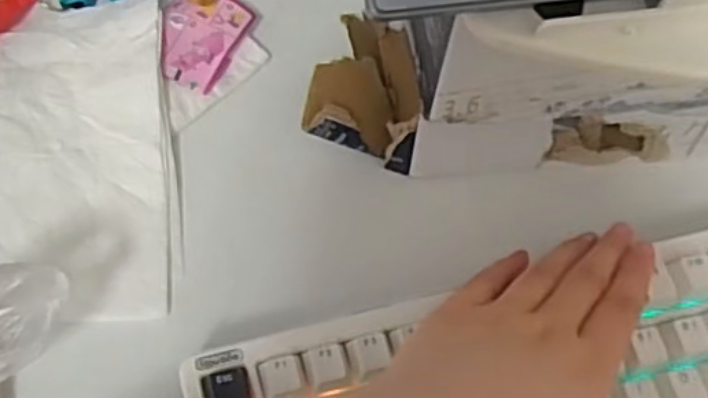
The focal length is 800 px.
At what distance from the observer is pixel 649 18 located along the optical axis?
0.902 ft

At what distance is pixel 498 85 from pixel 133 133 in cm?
18.2

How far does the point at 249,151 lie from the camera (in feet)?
1.39

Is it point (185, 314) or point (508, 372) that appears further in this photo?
point (185, 314)

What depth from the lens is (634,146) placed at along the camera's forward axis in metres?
0.42

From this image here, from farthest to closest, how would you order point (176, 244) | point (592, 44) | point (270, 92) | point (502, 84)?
point (270, 92) → point (176, 244) → point (502, 84) → point (592, 44)

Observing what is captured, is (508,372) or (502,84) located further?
(502,84)

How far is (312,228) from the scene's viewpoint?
1.371ft

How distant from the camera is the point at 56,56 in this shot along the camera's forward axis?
427 mm

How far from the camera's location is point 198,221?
1.307 ft

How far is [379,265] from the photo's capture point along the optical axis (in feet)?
1.39

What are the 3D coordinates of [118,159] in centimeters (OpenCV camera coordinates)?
(-12.3, -2.0, 40.1)

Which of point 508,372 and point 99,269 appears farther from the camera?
point 99,269

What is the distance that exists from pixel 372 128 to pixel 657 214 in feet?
0.53

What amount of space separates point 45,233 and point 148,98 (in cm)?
8.8

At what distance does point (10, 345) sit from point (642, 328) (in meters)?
0.26

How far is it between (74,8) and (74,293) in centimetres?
17.8

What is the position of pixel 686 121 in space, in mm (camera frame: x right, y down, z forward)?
(157, -37, 409)

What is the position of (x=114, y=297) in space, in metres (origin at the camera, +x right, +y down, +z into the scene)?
(-0.116, 0.047, 0.371)

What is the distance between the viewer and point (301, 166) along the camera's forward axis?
428 millimetres

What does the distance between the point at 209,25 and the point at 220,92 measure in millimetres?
39

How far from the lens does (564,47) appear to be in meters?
0.27

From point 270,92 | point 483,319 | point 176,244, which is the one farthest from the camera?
point 270,92
